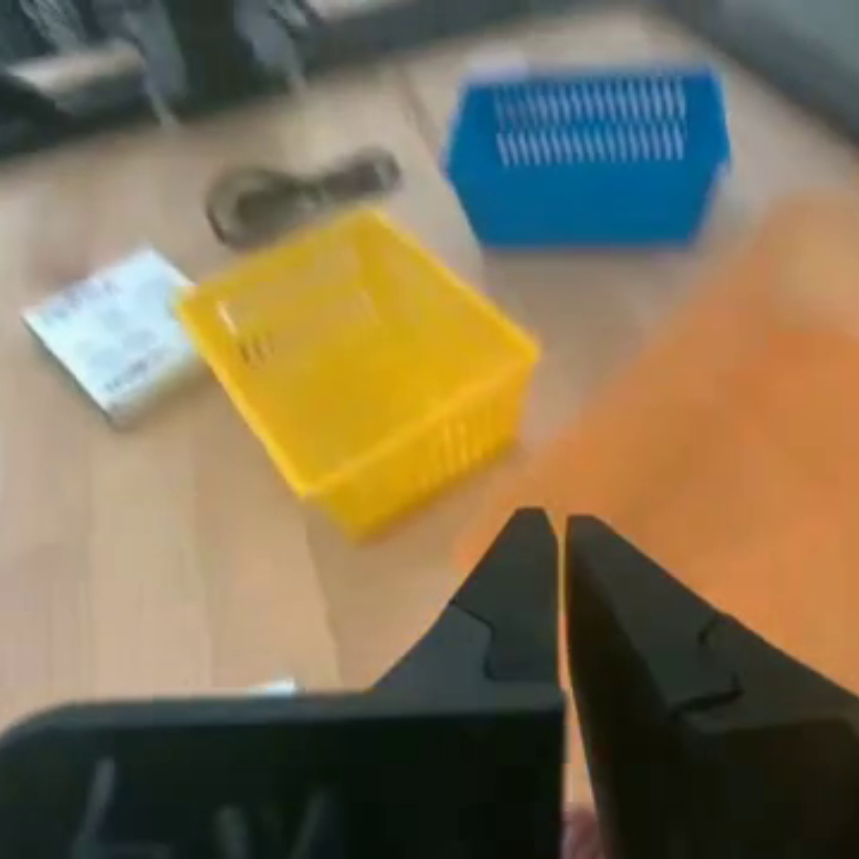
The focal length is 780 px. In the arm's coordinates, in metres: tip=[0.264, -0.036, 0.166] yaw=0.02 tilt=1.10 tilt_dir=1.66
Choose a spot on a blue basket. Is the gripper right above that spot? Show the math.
Blue basket: pixel (583, 175)
Spot straight below the gripper: below the picture
Gap right in the picture ≈ 0.018 m
Gap up in the picture ≈ 0.311 m
Picture right, in the arm's axes = (cos(yaw), sin(yaw)) = (cos(0.02), sin(0.02)) = (1.000, 0.020)
Picture up, in the arm's axes = (-sin(yaw), cos(yaw)) = (-0.020, 1.000)
Move = gap right * picture right + gap up * picture up = 0.018 * (1.000, 0.020) + 0.311 * (-0.020, 1.000) = (0.012, 0.311) m
Target = tip + move = (0.264, -0.036) + (0.012, 0.311) = (0.276, 0.275) m
Length of the move = sqrt(0.012^2 + 0.311^2) = 0.311 m
Lined up (within 0.02 m)? 0.311 >= 0.02, so no
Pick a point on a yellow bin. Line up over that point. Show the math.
Yellow bin: pixel (371, 361)
Spot straight below the gripper: below the picture
Gap right in the picture ≈ -0.099 m
Gap up in the picture ≈ 0.236 m
Picture right, in the arm's axes = (cos(yaw), sin(yaw)) = (cos(0.02), sin(0.02)) = (1.000, 0.020)
Picture up, in the arm's axes = (-sin(yaw), cos(yaw)) = (-0.020, 1.000)
Move = gap right * picture right + gap up * picture up = -0.099 * (1.000, 0.020) + 0.236 * (-0.020, 1.000) = (-0.104, 0.234) m
Target = tip + move = (0.264, -0.036) + (-0.104, 0.234) = (0.160, 0.198) m
Length of the move = sqrt((-0.104)^2 + 0.234^2) = 0.256 m
Lined up to begin with (within 0.02 m)? 0.256 >= 0.02, so no
